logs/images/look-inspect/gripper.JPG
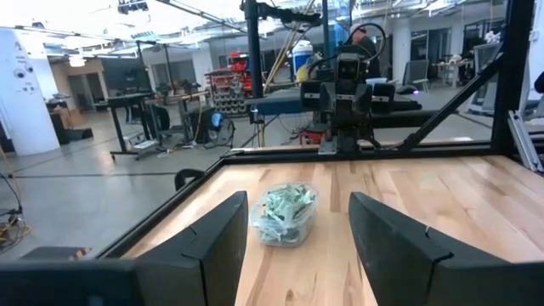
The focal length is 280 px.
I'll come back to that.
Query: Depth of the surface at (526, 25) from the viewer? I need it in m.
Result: Approximately 0.47 m.
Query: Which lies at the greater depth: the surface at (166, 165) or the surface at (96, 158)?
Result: The surface at (96, 158).
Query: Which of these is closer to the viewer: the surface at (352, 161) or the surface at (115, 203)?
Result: The surface at (352, 161).
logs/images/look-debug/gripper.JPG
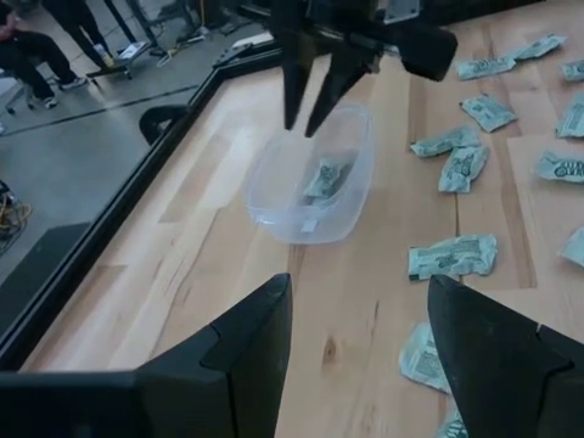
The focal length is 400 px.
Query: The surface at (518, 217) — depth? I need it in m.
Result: Approximately 0.27 m.
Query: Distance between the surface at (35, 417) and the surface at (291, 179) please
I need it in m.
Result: Approximately 0.37 m.
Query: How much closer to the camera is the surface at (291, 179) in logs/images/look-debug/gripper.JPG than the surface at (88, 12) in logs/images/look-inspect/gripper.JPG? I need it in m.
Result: 3.56 m.
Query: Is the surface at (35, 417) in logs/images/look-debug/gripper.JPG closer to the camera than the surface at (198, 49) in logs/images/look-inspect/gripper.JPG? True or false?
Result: True.
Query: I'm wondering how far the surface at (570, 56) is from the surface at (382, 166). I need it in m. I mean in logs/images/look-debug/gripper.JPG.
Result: Approximately 0.23 m.
